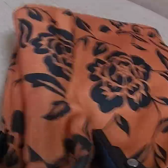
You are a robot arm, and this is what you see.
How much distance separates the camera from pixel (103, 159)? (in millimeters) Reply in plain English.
From where the picture was taken, pixel (103, 159) is about 90mm away.

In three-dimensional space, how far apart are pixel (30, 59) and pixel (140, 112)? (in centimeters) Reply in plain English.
Pixel (140, 112) lies at a distance from pixel (30, 59) of about 11.4cm.

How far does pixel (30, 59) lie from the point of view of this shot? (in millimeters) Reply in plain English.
The range from the camera to pixel (30, 59) is 117mm.

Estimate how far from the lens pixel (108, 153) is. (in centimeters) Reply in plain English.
Pixel (108, 153) has a depth from the camera of 8.6cm.

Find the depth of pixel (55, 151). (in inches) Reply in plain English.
Pixel (55, 151) lies at roughly 3.5in from the camera.

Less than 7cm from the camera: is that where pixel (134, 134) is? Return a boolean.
False

